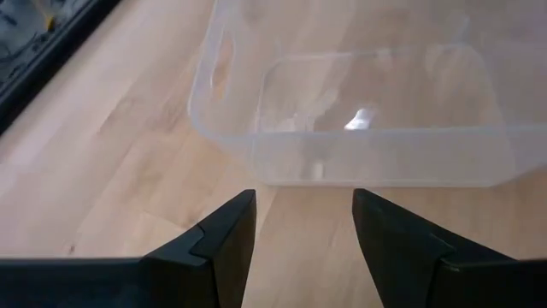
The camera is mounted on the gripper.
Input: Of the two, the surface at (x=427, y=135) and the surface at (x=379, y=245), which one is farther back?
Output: surface at (x=427, y=135)
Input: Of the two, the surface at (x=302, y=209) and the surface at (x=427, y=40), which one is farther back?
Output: surface at (x=427, y=40)
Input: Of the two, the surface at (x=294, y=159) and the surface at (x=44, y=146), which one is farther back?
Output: surface at (x=44, y=146)
